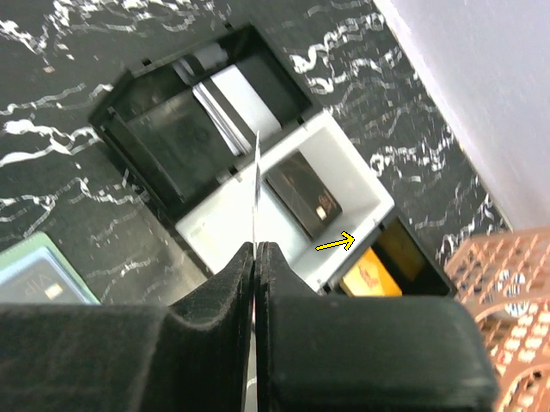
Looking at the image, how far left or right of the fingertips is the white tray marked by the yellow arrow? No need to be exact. 3 inches to the right to line up with the white tray marked by the yellow arrow.
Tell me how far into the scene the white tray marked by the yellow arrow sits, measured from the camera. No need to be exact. Roughly 13 inches from the viewpoint.
